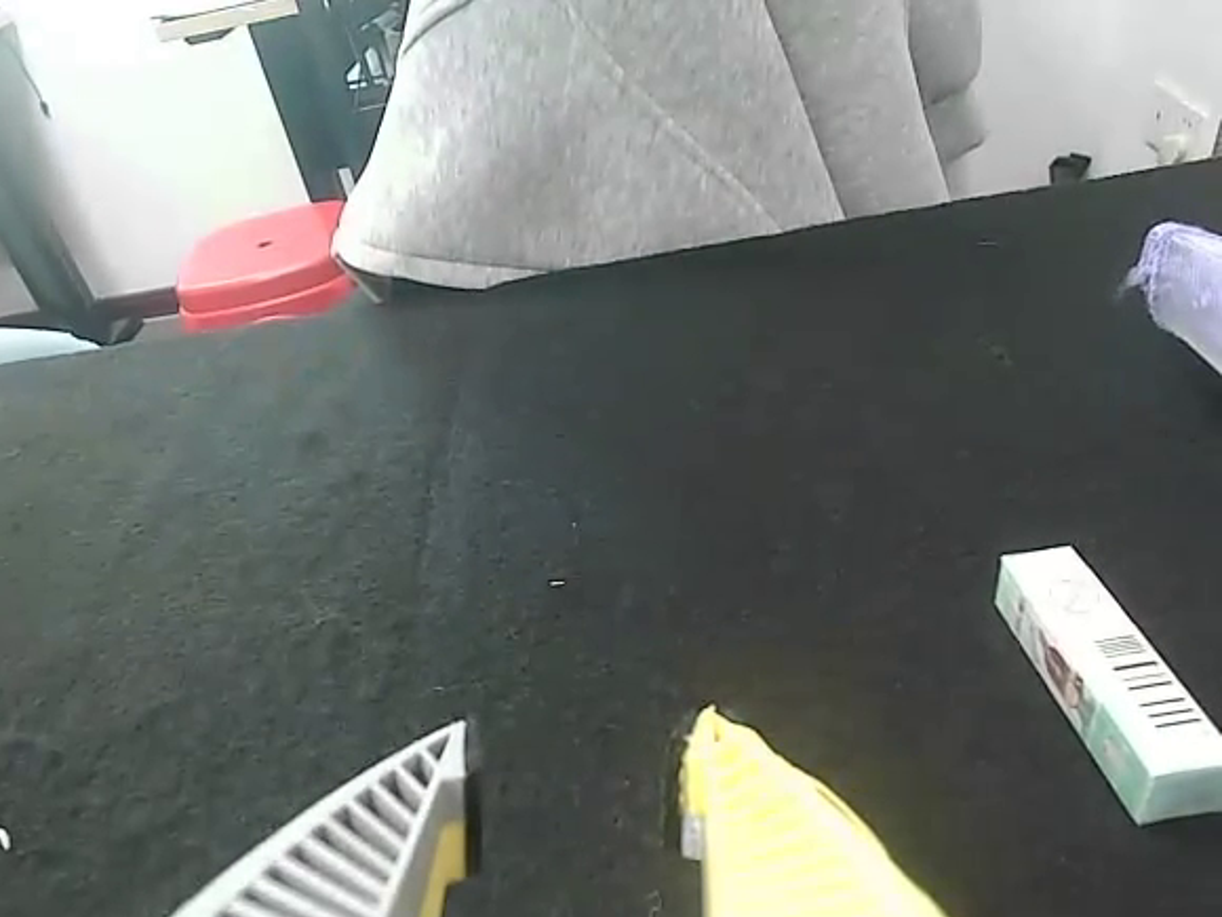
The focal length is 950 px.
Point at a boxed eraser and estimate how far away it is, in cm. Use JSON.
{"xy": [1107, 677], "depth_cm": 19.3}
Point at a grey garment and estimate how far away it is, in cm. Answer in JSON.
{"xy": [652, 127], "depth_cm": 37.0}
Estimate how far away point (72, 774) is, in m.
0.240
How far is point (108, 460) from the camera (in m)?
0.335
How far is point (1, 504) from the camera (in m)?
0.327
